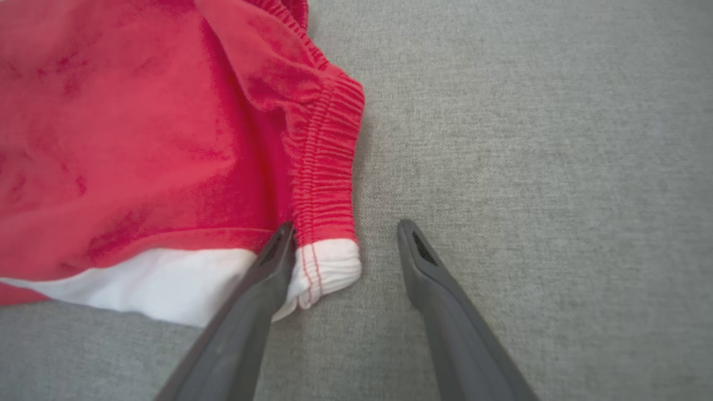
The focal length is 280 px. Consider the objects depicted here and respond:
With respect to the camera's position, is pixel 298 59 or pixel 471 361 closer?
pixel 471 361

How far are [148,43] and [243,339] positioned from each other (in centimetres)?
11.6

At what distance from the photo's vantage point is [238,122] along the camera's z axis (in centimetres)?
9.5

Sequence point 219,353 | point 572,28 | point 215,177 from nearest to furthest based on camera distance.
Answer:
point 219,353 < point 215,177 < point 572,28

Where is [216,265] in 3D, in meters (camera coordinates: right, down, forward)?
(-0.044, 0.014, 0.085)

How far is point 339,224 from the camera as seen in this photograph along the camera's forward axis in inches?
3.86

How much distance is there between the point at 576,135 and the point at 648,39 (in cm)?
8.0

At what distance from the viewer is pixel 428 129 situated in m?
0.118

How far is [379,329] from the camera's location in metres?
0.090

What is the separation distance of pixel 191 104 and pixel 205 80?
0.034 ft

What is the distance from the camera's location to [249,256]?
0.090 m

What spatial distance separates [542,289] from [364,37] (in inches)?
6.04

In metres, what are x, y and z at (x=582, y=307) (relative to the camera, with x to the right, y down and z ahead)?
(0.068, 0.026, 0.082)

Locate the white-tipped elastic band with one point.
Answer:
[326, 183]

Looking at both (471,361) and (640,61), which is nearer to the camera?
(471,361)

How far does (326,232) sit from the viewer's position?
0.096 m

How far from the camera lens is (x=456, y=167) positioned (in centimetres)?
10.8

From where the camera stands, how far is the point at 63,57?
10.7 centimetres
